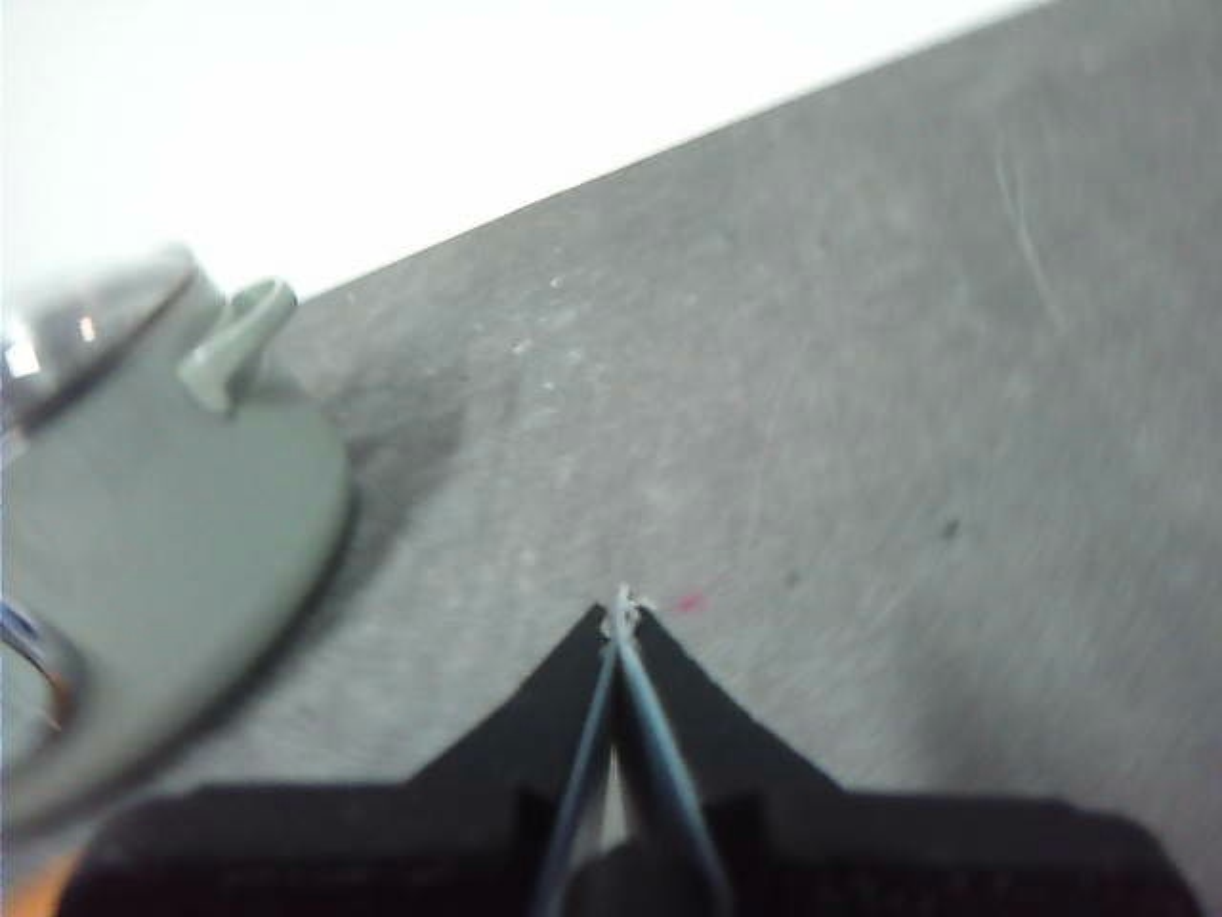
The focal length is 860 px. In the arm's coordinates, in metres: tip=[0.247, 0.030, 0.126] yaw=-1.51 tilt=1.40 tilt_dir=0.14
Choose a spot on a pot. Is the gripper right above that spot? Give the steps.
Pot: pixel (151, 480)
Where the gripper would land: below the picture
Gap right in the picture: about -0.197 m
Gap up in the picture: about 0.169 m
Picture right, in the arm's axes = (cos(yaw), sin(yaw)) = (cos(-1.51), sin(-1.51)) = (0.061, -0.998)
Picture up, in the arm's axes = (-sin(yaw), cos(yaw)) = (0.998, 0.061)
Move = gap right * picture right + gap up * picture up = -0.197 * (0.061, -0.998) + 0.169 * (0.998, 0.061) = (0.157, 0.207) m
Goal = tip + move = (0.247, 0.030) + (0.157, 0.207) = (0.404, 0.237) m
Length of the move = sqrt(0.157^2 + 0.207^2) = 0.260 m
Lined up (within 0.02 m)? 0.260 >= 0.02, so no
